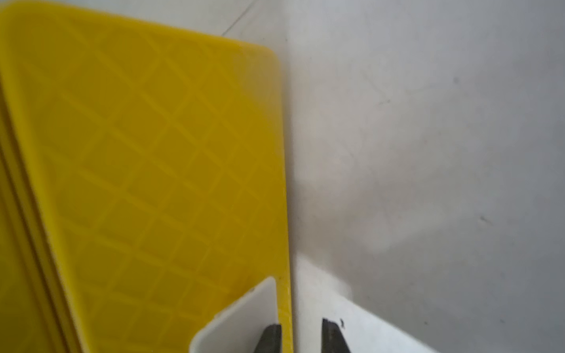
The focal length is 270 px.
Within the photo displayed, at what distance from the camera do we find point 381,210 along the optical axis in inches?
3.39

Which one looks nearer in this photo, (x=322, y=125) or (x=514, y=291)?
(x=514, y=291)

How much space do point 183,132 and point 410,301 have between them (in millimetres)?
86

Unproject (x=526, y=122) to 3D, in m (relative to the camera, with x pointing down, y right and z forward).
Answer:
(-0.012, 0.057, 0.058)

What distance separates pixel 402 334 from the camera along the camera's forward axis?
89mm

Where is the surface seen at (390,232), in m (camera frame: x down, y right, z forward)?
(0.018, 0.036, 0.085)

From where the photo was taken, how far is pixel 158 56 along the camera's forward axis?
6.9cm

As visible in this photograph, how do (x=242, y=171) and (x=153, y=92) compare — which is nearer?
(x=153, y=92)

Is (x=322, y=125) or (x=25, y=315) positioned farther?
(x=322, y=125)

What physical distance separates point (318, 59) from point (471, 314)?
8.9cm

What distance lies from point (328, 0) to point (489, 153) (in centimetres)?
6.4

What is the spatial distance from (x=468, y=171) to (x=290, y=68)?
68 millimetres

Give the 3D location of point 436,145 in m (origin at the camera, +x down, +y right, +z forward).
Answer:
(-0.008, 0.043, 0.072)

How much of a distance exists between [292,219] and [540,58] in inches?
3.54

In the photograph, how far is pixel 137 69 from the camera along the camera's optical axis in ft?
0.216

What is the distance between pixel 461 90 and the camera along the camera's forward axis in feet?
0.215

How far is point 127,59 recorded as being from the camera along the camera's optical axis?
6.4 centimetres

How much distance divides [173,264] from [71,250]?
23 mm

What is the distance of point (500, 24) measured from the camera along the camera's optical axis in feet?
0.192

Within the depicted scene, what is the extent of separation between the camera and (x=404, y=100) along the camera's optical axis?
75 mm

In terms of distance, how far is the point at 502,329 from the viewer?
6.8 cm
